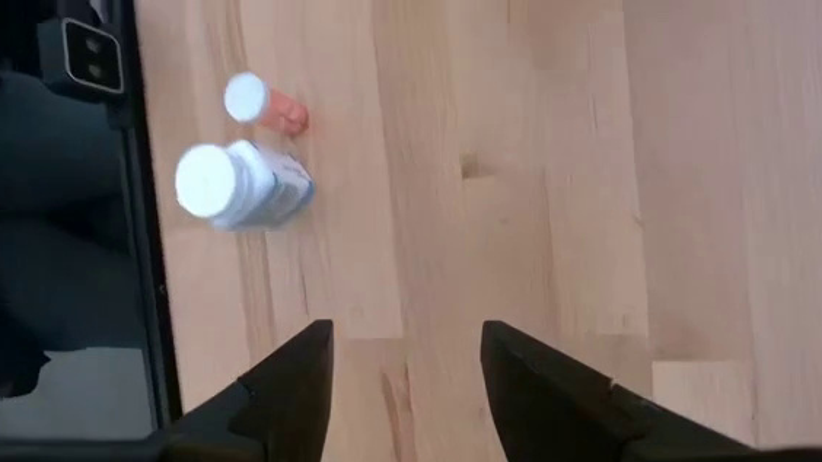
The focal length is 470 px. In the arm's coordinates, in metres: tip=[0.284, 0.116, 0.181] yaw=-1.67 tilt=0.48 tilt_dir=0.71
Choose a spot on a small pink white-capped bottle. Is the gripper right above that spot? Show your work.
Small pink white-capped bottle: at (257, 104)
Where the gripper would land: (492, 281)
Offset right in the image ≈ -0.123 m
Offset up in the image ≈ 0.101 m
Image right, in the arm's axes = (cos(yaw), sin(yaw)) = (cos(-1.67), sin(-1.67)) = (-0.099, -0.995)
Image up, in the arm's axes = (-sin(yaw), cos(yaw)) = (0.995, -0.099)
Move = offset right × image right + offset up × image up = -0.123 × (-0.099, -0.995) + 0.101 × (0.995, -0.099) = (0.113, 0.112) m
Target = tip + move = (0.284, 0.116) + (0.113, 0.112) = (0.397, 0.228) m
Length of the move = √(0.113² + 0.112²) = 0.159 m
Lined up (within 0.02 m)? 0.159 ≥ 0.02, so no
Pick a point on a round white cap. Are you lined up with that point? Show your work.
Round white cap: at (206, 174)
Where the gripper would land: (492, 281)
Offset right in the image ≈ -0.140 m
Offset up in the image ≈ 0.060 m
Image right, in the arm's axes = (cos(yaw), sin(yaw)) = (cos(-1.67), sin(-1.67)) = (-0.099, -0.995)
Image up, in the arm's axes = (-sin(yaw), cos(yaw)) = (0.995, -0.099)
Move = offset right × image right + offset up × image up = -0.140 × (-0.099, -0.995) + 0.060 × (0.995, -0.099) = (0.074, 0.133) m
Target = tip + move = (0.284, 0.116) + (0.074, 0.133) = (0.358, 0.249) m
Length of the move = √(0.074² + 0.133²) = 0.152 m
Lined up (within 0.02 m)? 0.152 ≥ 0.02, so no
